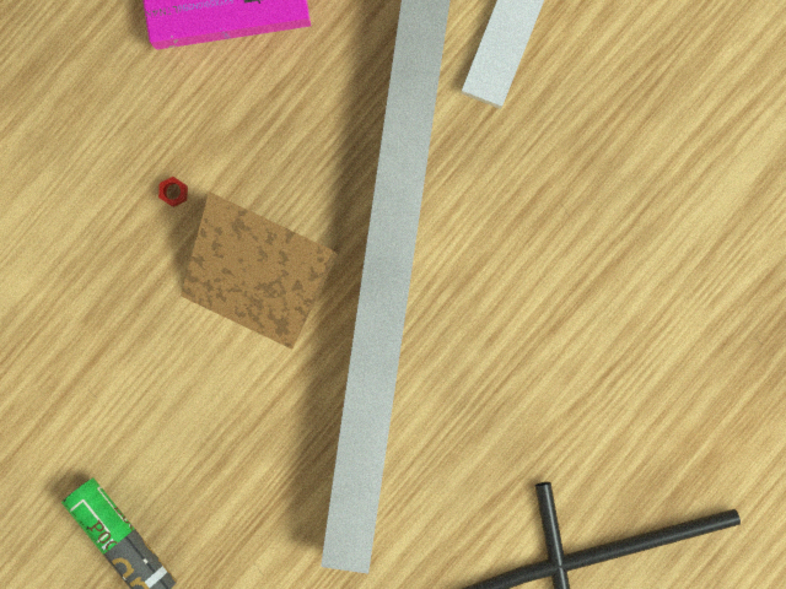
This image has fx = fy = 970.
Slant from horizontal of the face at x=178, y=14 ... 0°
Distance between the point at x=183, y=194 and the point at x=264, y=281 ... 4.7 cm
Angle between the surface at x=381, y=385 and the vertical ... 90°
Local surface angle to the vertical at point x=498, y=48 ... 90°
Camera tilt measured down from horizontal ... 90°
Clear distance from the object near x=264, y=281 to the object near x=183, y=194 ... 1.3 cm
